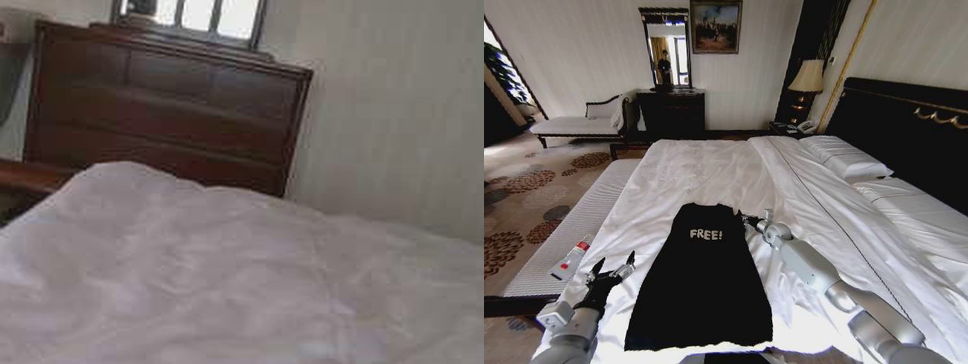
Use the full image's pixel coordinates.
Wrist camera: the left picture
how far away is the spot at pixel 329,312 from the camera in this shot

About 101.7 centimetres

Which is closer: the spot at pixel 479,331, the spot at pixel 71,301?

The spot at pixel 71,301

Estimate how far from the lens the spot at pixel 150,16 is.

About 355.9 centimetres

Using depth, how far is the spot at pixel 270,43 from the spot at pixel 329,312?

About 273.3 centimetres

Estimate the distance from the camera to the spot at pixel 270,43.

About 362.8 centimetres

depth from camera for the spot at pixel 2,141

About 362.2 centimetres

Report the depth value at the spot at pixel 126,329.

About 81.3 centimetres

